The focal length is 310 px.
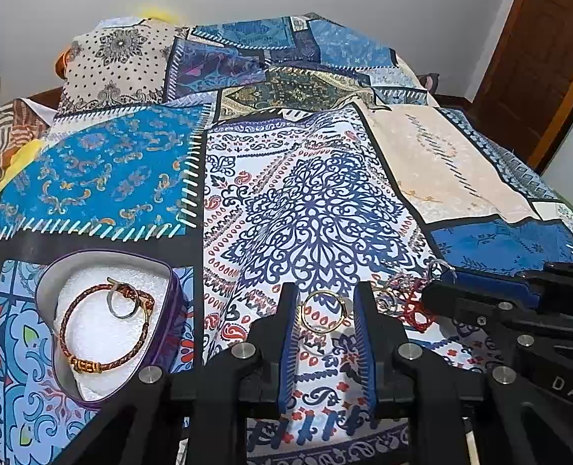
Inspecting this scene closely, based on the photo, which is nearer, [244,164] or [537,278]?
[537,278]

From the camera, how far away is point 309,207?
0.201 meters

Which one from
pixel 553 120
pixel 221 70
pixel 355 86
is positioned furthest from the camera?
pixel 553 120

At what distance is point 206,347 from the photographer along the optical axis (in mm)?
169

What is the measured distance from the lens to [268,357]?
3.26 inches

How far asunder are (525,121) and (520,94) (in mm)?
180

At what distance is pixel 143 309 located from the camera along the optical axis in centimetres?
16.3

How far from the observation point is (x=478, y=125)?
1.781m

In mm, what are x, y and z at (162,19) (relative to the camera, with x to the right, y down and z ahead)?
(-586, -916, 1052)

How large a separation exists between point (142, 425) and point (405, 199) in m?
0.223

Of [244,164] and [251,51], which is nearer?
[244,164]

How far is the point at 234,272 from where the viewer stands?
203mm

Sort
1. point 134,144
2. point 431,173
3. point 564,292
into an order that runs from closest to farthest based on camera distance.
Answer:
point 564,292, point 431,173, point 134,144

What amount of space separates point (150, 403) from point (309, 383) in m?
0.080

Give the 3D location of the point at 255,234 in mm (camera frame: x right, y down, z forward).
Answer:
(-22, 1, 222)

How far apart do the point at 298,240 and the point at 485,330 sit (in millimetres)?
115

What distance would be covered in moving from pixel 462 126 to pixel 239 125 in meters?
0.301

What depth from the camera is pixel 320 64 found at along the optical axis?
0.602m

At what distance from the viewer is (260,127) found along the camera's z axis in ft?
1.032

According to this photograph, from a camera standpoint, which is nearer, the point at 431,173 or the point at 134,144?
the point at 431,173

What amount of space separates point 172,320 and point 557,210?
1.257 feet

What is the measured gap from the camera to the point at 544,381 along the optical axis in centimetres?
6.8

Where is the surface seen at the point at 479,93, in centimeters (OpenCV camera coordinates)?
(134.4, -98.5, 172.3)
